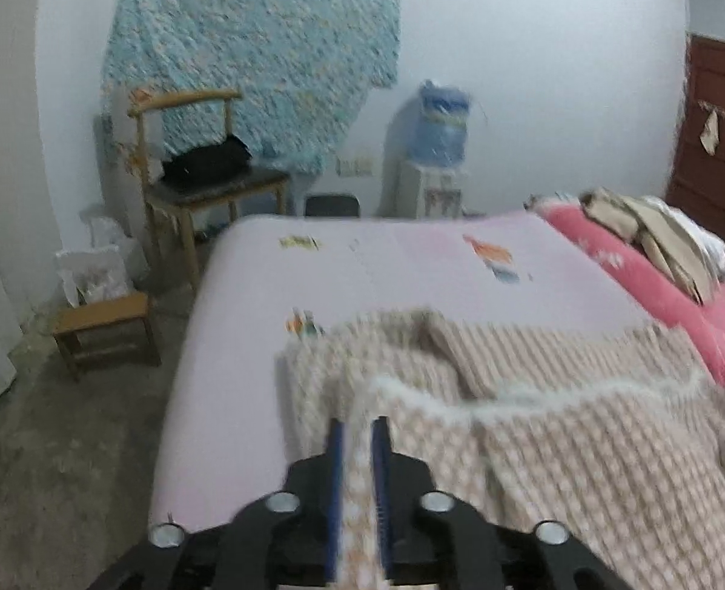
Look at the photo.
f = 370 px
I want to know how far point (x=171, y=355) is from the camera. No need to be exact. Looks like 92 cm.
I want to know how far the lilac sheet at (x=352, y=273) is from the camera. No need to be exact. Looks like 44 cm.
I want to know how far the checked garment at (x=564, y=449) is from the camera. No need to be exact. Looks like 18 cm.
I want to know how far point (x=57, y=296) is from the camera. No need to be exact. Looks like 103 cm.
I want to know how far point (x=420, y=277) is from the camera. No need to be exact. Looks like 45 cm.
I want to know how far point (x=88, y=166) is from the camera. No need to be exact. Looks like 113 cm.
